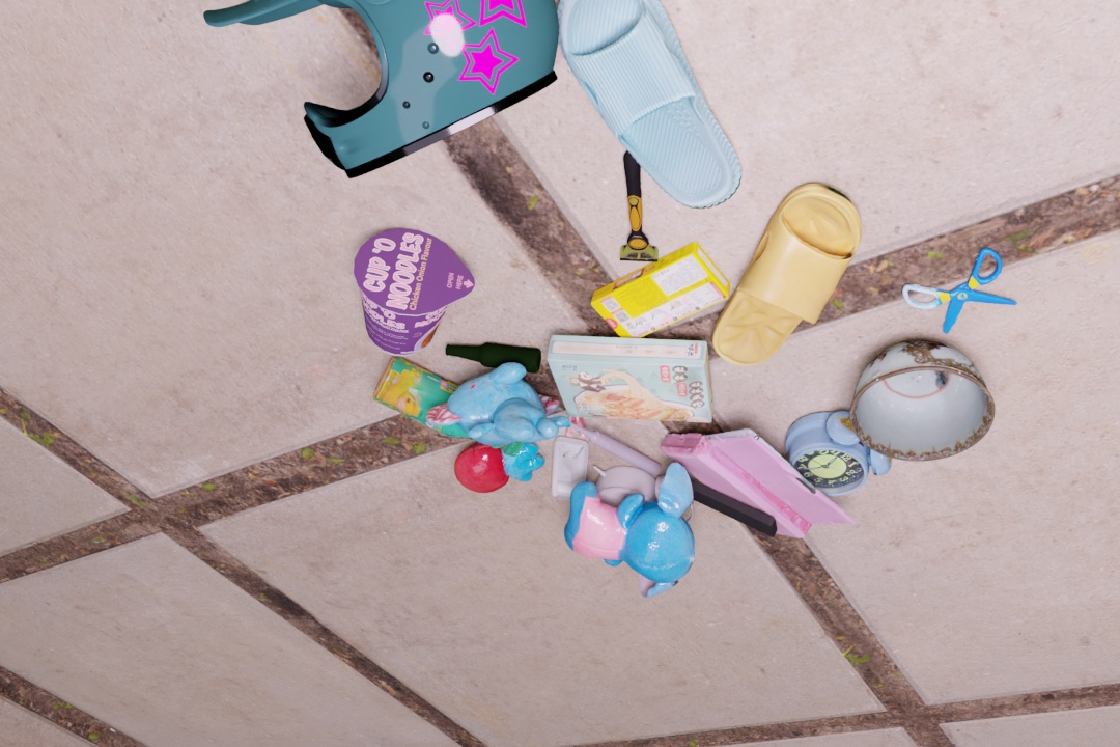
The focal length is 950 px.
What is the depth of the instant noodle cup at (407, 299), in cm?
113.8
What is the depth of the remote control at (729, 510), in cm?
133.0
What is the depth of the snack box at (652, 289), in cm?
111.8
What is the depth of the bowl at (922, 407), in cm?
111.5
